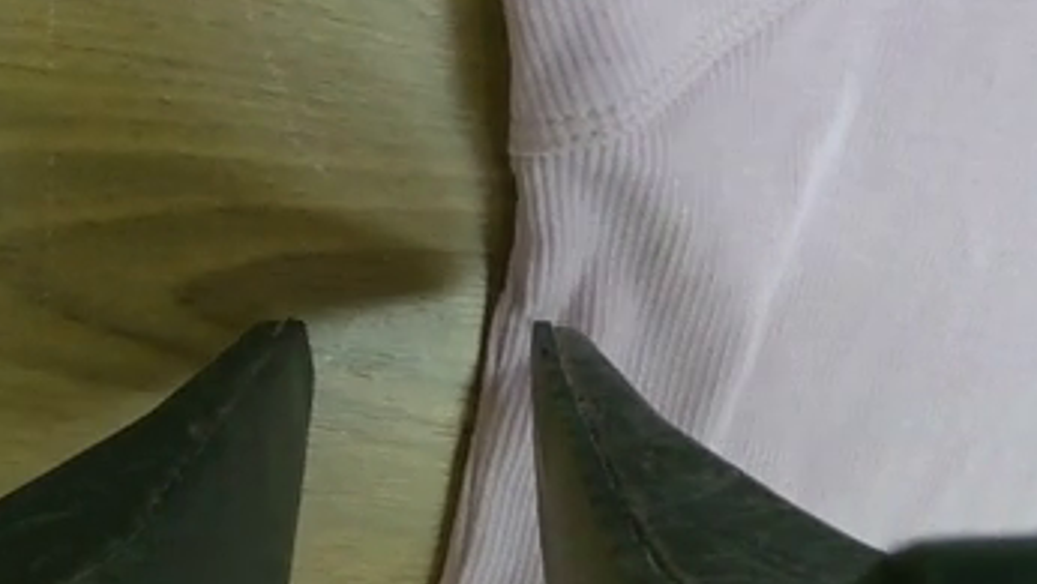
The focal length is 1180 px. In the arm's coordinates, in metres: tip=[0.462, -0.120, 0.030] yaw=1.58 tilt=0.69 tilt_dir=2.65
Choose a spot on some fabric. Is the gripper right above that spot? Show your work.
Fabric: pixel (966, 139)
Going straight down, the gripper lands at: (388, 311)
Gap right in the picture ≈ 0.095 m
Gap up in the picture ≈ 0.016 m
Picture right, in the arm's axes = (cos(yaw), sin(yaw)) = (cos(1.58), sin(1.58)) = (-0.009, 1.000)
Picture up, in the arm's axes = (-sin(yaw), cos(yaw)) = (-1.000, -0.009)
Move = gap right · picture right + gap up · picture up = 0.095 · (-0.009, 1.000) + 0.016 · (-1.000, -0.009) = (-0.017, 0.095) m
New position = tip + move = (0.462, -0.120) + (-0.017, 0.095) = (0.445, -0.025) m
Distance to move = √((-0.017)² + 0.095²) = 0.097 m
Lined up (within 0.02 m)? 0.097 ≥ 0.02, so no
